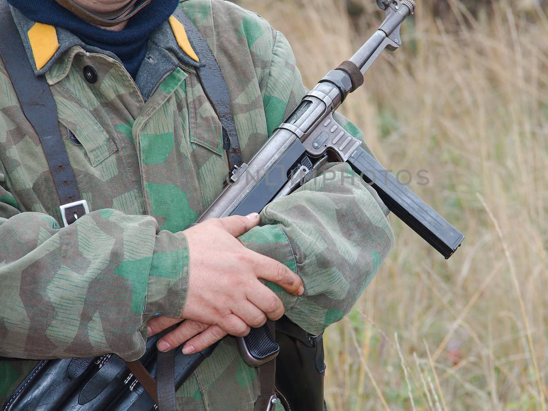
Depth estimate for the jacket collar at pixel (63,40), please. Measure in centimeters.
117.6 cm.
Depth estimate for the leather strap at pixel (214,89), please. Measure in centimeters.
124.7 cm.
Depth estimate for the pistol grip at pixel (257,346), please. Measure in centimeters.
121.3 cm.
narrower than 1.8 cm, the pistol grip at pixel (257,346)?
no
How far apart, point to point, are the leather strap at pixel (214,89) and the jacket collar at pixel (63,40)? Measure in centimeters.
The distance is about 19.6 cm.
